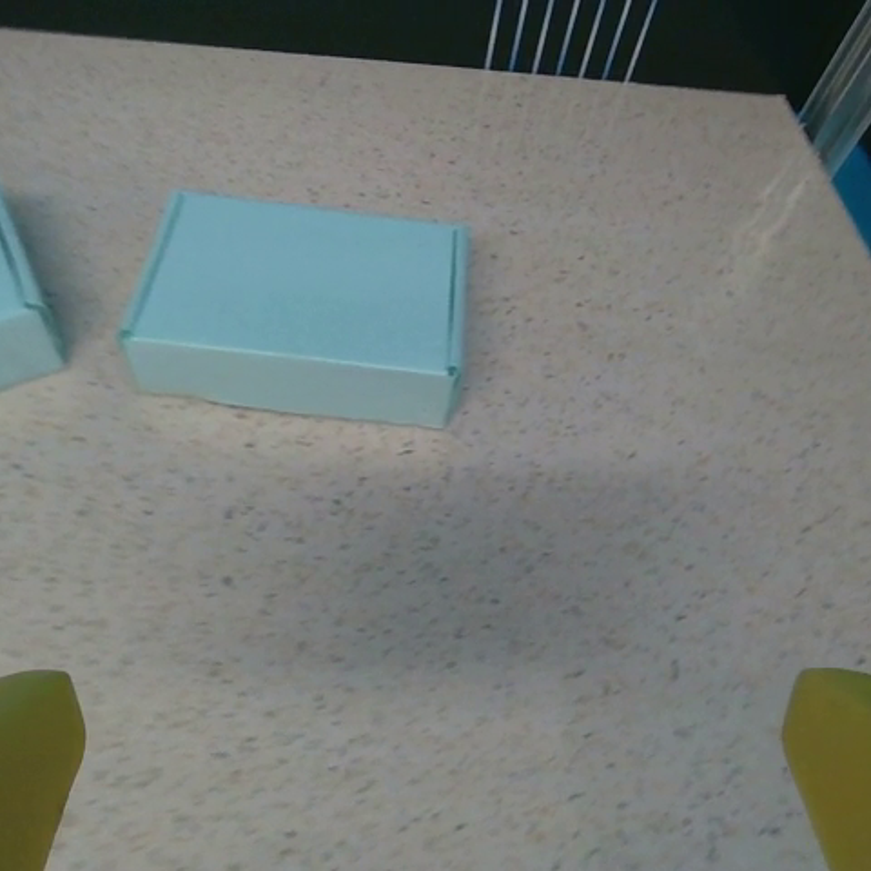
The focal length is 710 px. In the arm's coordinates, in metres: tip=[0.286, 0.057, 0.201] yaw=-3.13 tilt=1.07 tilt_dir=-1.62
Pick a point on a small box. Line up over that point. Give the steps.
Small box: pixel (302, 309)
Spot straight below the gripper: (368, 850)
Offset right in the picture ≈ -0.043 m
Offset up in the picture ≈ 0.215 m
Picture right, in the arm's axes = (cos(yaw), sin(yaw)) = (cos(-3.13), sin(-3.13)) = (-1.000, -0.012)
Picture up, in the arm's axes = (-sin(yaw), cos(yaw)) = (0.012, -1.000)
Move = offset right * picture right + offset up * picture up = -0.043 * (-1.000, -0.012) + 0.215 * (0.012, -1.000) = (0.046, -0.214) m
New position = tip + move = (0.286, 0.057) + (0.046, -0.214) = (0.332, -0.157) m
Length of the move = sqrt(0.046^2 + (-0.214)^2) = 0.219 m
Lined up already (within 0.02 m)? 0.219 >= 0.02, so no
